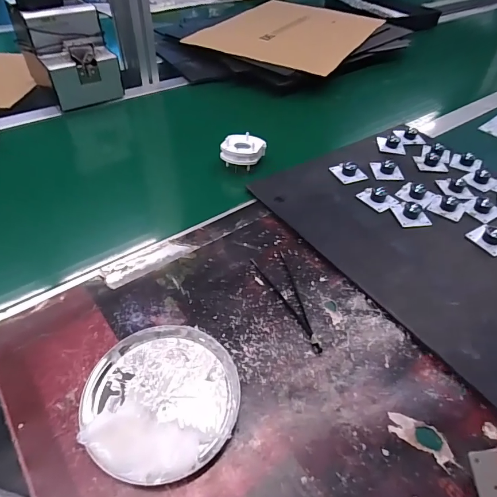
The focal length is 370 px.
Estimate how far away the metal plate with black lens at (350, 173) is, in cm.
55.1
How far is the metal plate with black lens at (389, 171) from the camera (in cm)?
55.7
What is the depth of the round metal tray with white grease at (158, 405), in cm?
30.9
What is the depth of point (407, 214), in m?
0.477
